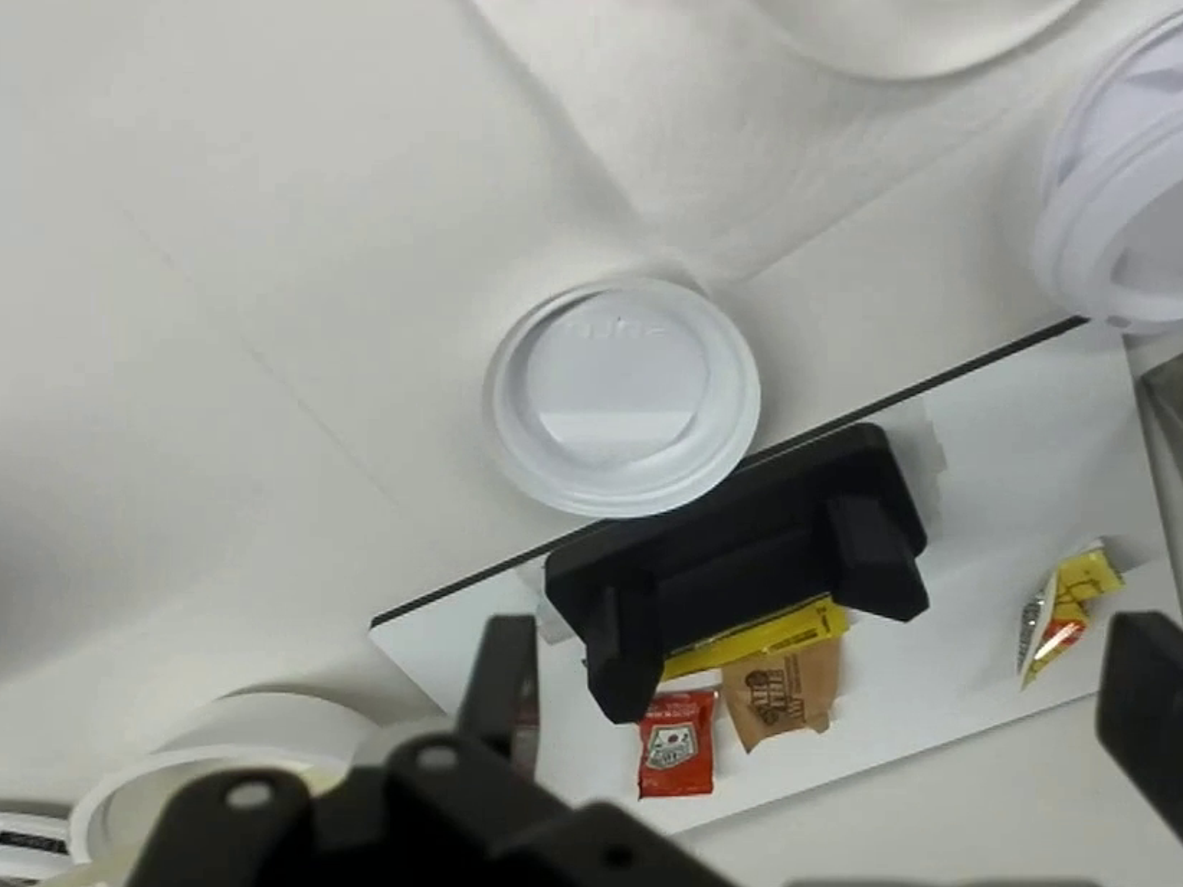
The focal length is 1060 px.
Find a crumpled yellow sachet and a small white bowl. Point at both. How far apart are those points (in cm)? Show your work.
Crumpled yellow sachet: at (1067, 614), depth ≈ 41.8 cm
Small white bowl: at (625, 396), depth ≈ 35.8 cm
Difference across the image ≈ 19.2 cm
Depth difference = 41.8 - 35.8 = 6.0 cm
Distance = √(difference across the image² + depth difference²) = √(19.2² + 6.0²) = 20.1 cm
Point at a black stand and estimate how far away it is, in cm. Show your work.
Position in the image: (737, 547)
Edge pixels: (581, 641), (916, 508)
Apparent size = √((916 - 581)² + (641 - 508)²) = 360 px
True size ≈ 12.9 cm
Depth = focal length × true size / apparent size = 1060 × 12.9 / 360 = 38.0 cm
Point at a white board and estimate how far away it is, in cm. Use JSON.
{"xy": [1000, 424], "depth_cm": 37.5}
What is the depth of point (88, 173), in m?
0.301
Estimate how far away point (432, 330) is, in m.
0.341
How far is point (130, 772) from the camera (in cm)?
39.2
